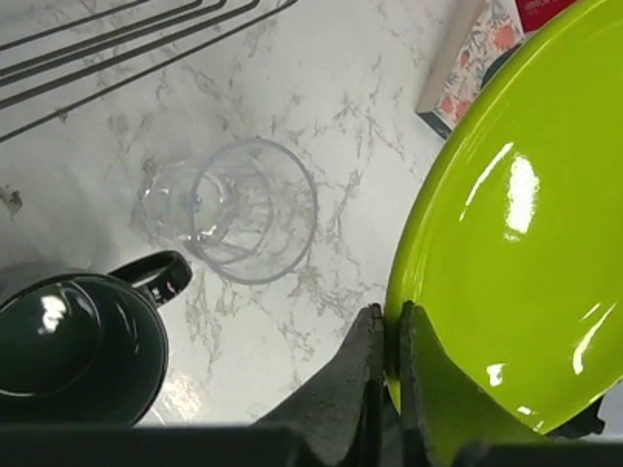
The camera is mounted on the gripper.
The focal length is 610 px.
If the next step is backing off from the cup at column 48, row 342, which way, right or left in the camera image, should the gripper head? Right
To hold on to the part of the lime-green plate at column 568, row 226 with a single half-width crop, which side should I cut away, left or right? Left
